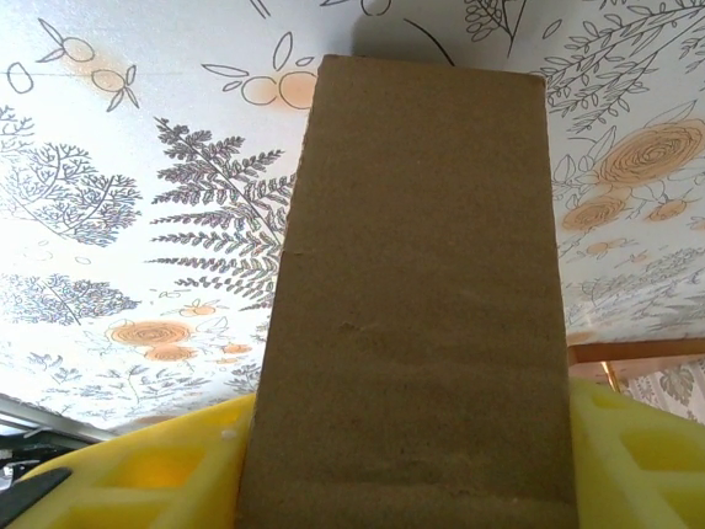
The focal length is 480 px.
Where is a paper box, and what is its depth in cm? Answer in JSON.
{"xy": [412, 308], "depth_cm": 8.3}
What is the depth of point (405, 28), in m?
0.109
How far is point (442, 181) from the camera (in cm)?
9.2
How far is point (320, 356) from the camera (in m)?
0.079
